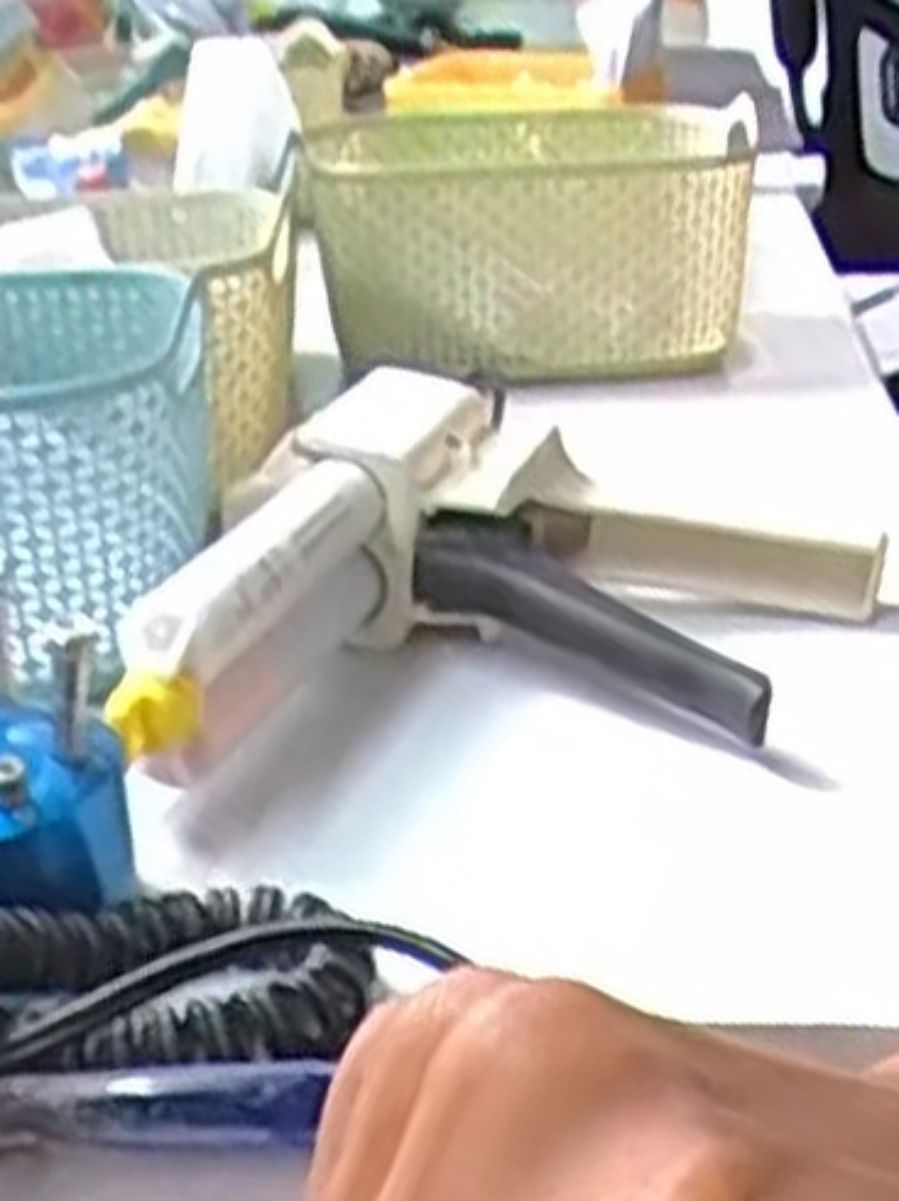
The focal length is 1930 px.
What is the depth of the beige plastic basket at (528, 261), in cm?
76.8
